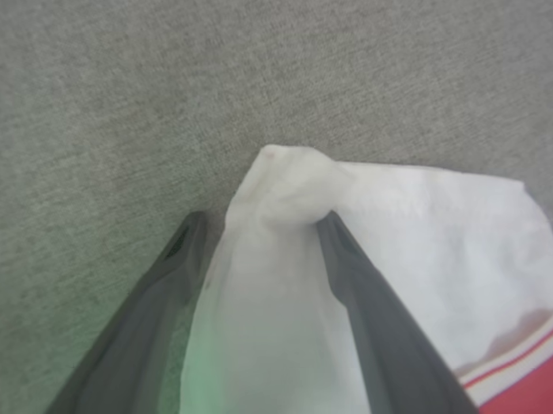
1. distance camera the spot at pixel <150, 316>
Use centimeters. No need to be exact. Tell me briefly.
Approximately 7 cm.
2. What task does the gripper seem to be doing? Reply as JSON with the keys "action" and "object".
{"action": "grasping or handling, perhaps to fold or move it", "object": "piece of fabric"}
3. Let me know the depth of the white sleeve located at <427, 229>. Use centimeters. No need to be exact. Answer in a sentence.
Its depth is about 10 cm.
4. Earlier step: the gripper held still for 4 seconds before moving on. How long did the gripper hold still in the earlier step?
It held still for 4 seconds.
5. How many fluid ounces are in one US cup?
8 fluid ounces
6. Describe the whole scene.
Two dark gripper fingers reach in from the bottom of the view, on either side of a bunched-up part of a white cloth item. The item lies on a plain grey surface, and a red section with a white stripe shows in the lower right corner. The picture is a little blurry.
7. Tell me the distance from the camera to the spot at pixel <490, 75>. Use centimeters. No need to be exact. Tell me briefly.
Somewhere near 10 cm.
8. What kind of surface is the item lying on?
A plain grey, fabric-like surface
